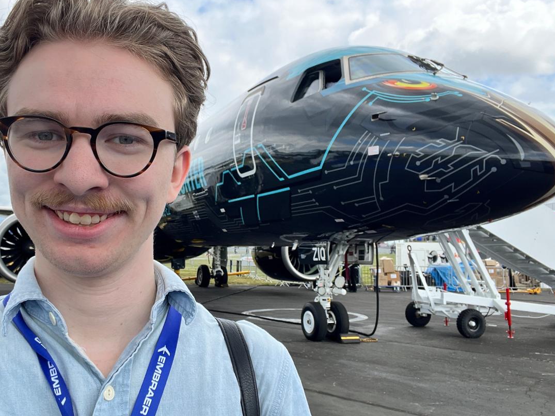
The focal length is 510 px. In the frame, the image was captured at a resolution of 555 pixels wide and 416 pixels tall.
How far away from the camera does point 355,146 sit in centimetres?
497

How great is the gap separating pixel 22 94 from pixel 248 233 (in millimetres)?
5738

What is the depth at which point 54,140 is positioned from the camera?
1.10 m

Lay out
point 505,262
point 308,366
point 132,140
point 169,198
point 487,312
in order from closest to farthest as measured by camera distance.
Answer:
point 132,140
point 169,198
point 308,366
point 487,312
point 505,262

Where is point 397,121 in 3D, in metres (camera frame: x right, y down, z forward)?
(1.13, -0.82, 4.82)

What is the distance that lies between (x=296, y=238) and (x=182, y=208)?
7.81ft

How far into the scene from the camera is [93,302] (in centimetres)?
118

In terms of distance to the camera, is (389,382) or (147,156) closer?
(147,156)

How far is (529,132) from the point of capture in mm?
4506

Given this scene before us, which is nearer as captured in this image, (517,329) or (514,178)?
(514,178)

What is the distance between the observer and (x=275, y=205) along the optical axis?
5.87 m

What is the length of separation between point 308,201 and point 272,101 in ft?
4.72

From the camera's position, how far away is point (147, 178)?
115 cm

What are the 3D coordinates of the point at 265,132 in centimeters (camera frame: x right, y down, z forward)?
(-15, -88, 596)

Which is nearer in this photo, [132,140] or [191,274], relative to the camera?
[132,140]

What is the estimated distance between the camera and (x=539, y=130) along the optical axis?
15.0ft

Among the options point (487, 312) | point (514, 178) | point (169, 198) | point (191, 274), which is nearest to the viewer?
point (169, 198)

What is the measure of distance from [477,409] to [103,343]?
3.98 meters

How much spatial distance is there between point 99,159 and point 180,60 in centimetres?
35

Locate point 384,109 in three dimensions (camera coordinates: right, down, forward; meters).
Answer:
(1.03, -0.95, 4.95)

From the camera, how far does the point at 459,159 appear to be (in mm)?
4481

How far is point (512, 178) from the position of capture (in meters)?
4.42

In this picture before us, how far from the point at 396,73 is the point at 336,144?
104 cm
